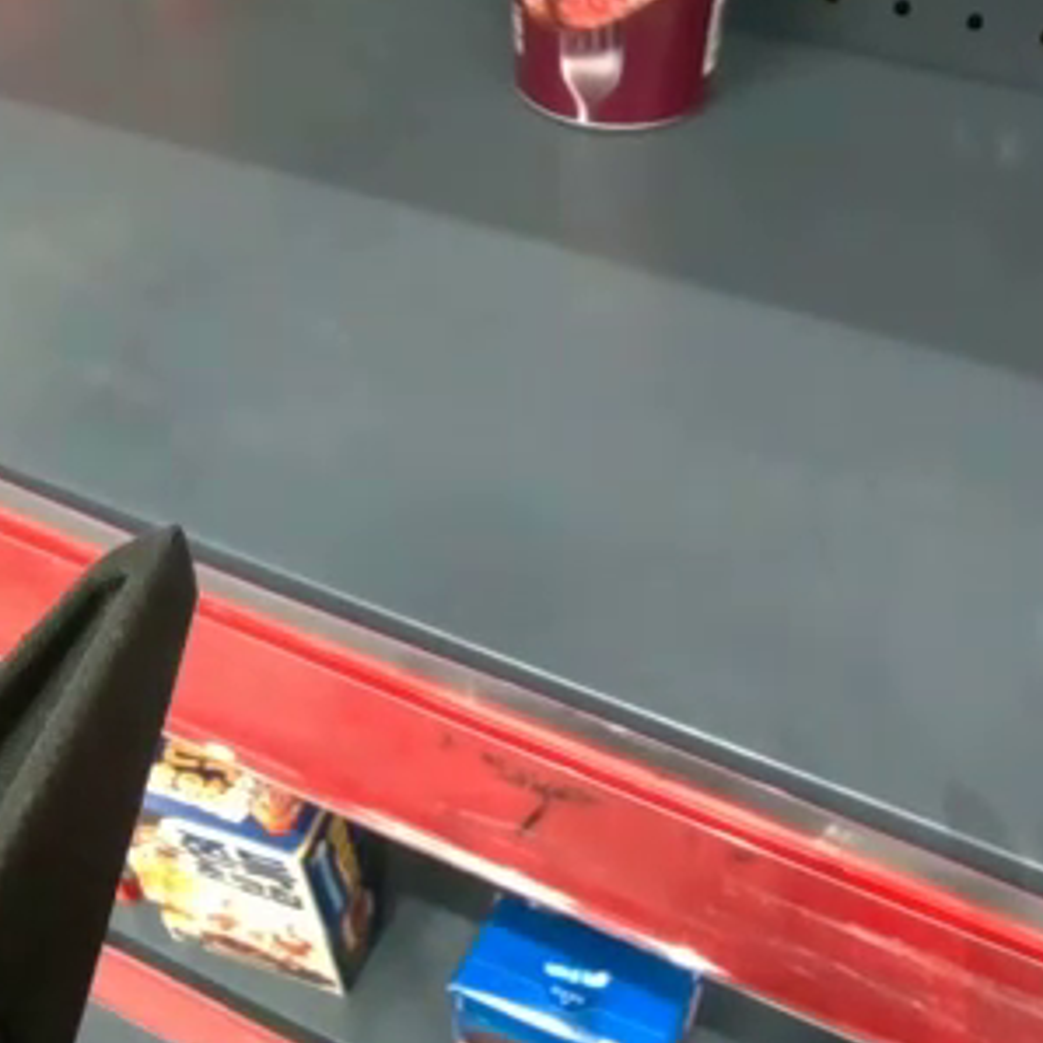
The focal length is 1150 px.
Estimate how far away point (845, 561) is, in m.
0.28
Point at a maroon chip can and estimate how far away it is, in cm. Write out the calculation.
Position in the image: (638, 61)
Edges: (516, 52), (715, 52)
Span in pixels = 715 - 516 = 199 px
Actual span ≈ 6.8 cm
Depth = focal length · actual span / span in pixels = 1150 · 6.8 / 199 = 39.3 cm
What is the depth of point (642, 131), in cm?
39.3
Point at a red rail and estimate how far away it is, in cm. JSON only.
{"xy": [1027, 1020], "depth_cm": 23.5}
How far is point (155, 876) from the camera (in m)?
0.58
